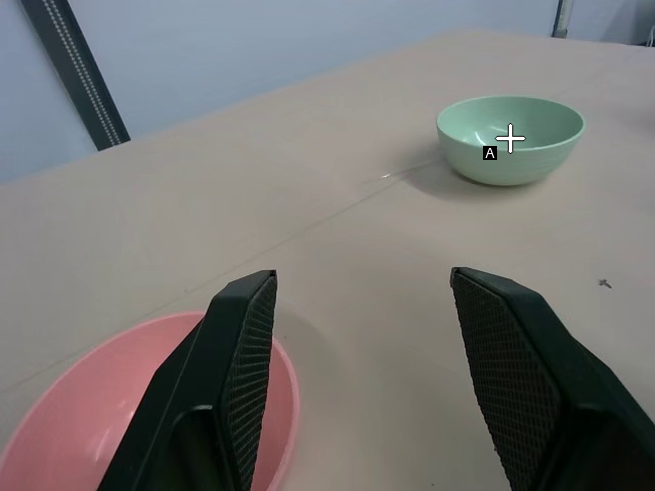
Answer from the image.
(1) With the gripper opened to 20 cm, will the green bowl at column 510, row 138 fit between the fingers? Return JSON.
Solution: {"value": true}
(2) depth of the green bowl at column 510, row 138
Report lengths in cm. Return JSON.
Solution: {"value_cm": 42.6}
